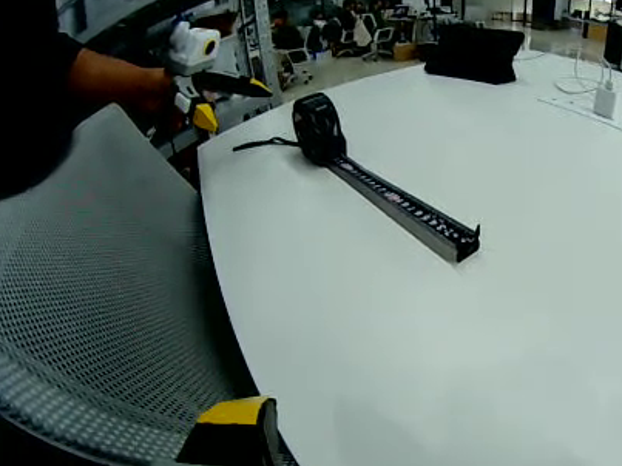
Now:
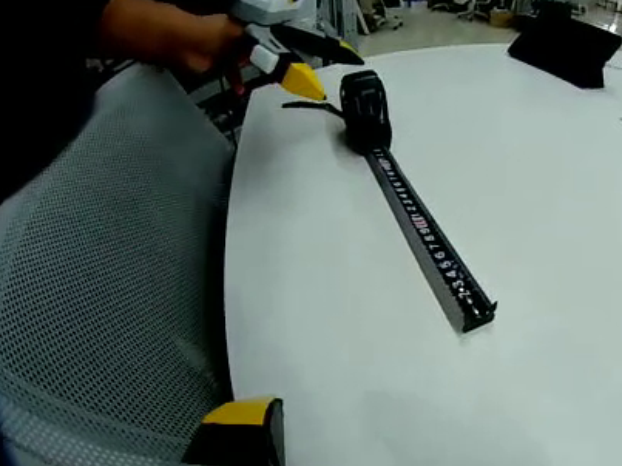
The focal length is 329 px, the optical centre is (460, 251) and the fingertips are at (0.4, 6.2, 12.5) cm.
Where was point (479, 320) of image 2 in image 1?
[468, 248]
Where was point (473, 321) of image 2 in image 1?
[463, 251]
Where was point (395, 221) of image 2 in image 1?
[369, 202]
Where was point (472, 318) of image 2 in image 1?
[462, 248]
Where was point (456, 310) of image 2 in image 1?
[446, 248]
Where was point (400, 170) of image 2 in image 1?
[362, 167]
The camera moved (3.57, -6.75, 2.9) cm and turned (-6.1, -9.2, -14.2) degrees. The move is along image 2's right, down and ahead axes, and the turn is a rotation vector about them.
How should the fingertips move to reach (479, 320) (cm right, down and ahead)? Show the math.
In image 1: (468, 248)
Lens distortion: small
Corrected for the turn = (468, 248) rotated by (6.1, 9.2, 14.2) degrees = (526, 221)
Parallax in y = 221 - 320 = -99 px
Pixels from centre = 221 - 251 = -30 px
Depth = (focal length × move down - pixels from centre × move ahead) / parallax = (329 × (-6.75) - (-30) × 2.9) / (-99) = (-2220.75 - (-87)) / (-99) = -2133.75 / (-99) = 21.6 cm
Right of the camera = (x - centre x) × depth / focal length = (479 - 460) × 21.6 / 329 = 1.2 cm
Down from the camera = (y - centre y) × depth / focal length = (320 - 251) × 21.6 / 329 = 4.5 cm
Offset = (right, down, depth) - fingertips = (1.2, 4.5, 21.6) - (0.4, 6.2, 12.5) = (0.8, -1.7, 9.1) cm
Would closing now pinch that exact spot? no
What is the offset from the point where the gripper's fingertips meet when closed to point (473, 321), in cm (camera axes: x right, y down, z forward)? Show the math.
In image 1: (463, 251)
Lens distortion: small
Corrected for the turn = (463, 251) rotated by (6.1, 9.2, 14.2) degrees = (520, 223)
Parallax in y = 223 - 321 = -98 px
Pixels from centre = 223 - 251 = -28 px
Depth = (focal length × move down - pixels from centre × move ahead) / parallax = (329 × (-6.75) - (-28) × 2.9) / (-98) = (-2220.75 - (-81.2)) / (-98) = -2139.55 / (-98) = 21.8 cm
Right of the camera = (x - centre x) × depth / focal length = (473 - 460) × 21.8 / 329 = 0.9 cm
Down from the camera = (y - centre y) × depth / focal length = (321 - 251) × 21.8 / 329 = 4.6 cm
Offset = (right, down, depth) - fingertips = (0.9, 4.6, 21.8) - (0.4, 6.2, 12.5) = (0.5, -1.6, 9.3) cm
Would closing now pinch that exact spot? no
